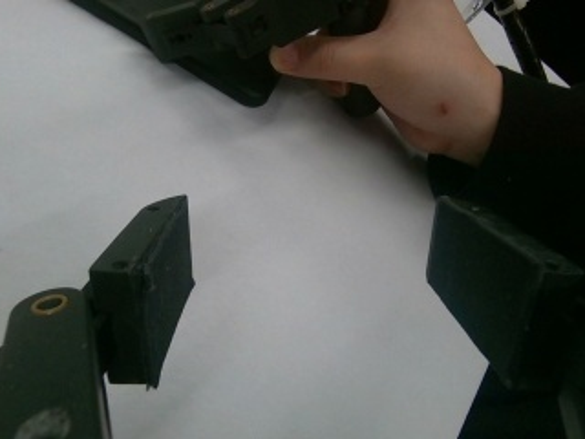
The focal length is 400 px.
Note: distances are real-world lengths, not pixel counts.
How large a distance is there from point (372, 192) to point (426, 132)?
0.157 ft

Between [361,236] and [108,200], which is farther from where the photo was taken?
[361,236]

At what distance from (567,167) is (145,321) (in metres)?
0.242

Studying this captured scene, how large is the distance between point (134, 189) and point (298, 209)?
0.085 meters

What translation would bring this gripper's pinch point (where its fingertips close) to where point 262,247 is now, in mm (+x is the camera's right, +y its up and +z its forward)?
(-18, -12, 80)

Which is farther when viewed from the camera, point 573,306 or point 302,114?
point 302,114

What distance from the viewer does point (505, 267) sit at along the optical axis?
82 millimetres

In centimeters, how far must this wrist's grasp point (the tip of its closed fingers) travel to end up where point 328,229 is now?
10.7

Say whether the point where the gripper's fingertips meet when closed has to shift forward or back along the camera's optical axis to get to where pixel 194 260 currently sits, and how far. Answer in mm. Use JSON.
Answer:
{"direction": "forward", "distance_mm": 61}

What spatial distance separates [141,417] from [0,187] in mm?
105

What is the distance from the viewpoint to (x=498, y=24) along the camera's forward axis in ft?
1.633

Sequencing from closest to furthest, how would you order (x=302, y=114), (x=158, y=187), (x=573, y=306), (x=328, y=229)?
(x=573, y=306)
(x=158, y=187)
(x=328, y=229)
(x=302, y=114)

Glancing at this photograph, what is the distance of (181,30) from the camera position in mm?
198

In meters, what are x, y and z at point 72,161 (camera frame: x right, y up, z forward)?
(-0.097, 0.025, 0.169)

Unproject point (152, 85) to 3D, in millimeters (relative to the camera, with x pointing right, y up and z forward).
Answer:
(-76, 73, 210)

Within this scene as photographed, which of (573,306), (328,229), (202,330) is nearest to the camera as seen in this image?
(573,306)

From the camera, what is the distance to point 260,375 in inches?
6.37

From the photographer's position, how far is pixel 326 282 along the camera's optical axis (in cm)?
19.9

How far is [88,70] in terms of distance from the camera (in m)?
0.196

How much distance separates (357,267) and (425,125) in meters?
0.091

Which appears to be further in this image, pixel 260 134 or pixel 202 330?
pixel 260 134

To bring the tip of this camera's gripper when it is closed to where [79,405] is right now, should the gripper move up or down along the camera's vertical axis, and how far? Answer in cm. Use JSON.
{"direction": "down", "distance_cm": 2.1}

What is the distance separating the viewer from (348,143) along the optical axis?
26.0cm

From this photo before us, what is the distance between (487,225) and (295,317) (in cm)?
11.1

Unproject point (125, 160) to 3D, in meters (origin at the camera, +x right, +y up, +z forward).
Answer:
(-0.078, 0.028, 0.181)

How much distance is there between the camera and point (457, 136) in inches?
9.14

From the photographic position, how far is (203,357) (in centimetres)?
15.5
